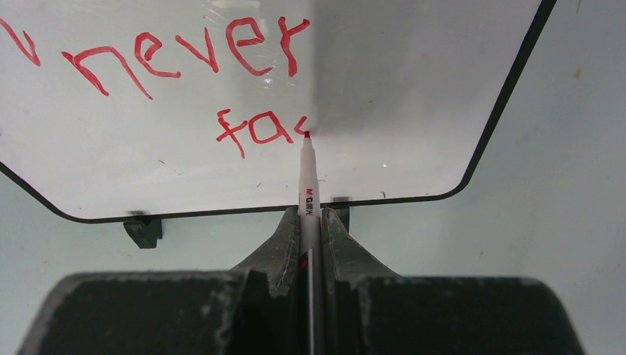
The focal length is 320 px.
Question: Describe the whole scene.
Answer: A whiteboard with rounded corners and a black border sits against a pale surface, with dark clip-like pieces at its lower edge. Red handwriting on it includes the word "never" and, below that, an unfinished word starting with "fa". A black gripper reaches in from the bottom, holding a white marker whose red tip touches the board at the end of the lower word.

Question: Tell me how far it is between the red marker @ <307, 177> and the board @ <414, 87>. Report lengths in centimetres.
Answer: 7.3 cm

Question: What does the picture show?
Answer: A black gripper holds a white marker with a red tip against a whiteboard, partway through writing in red.

Question: Tell me the distance between the camera and the writing @ <178, 75>. Report lengths in centimetres.
Answer: 15.8 cm

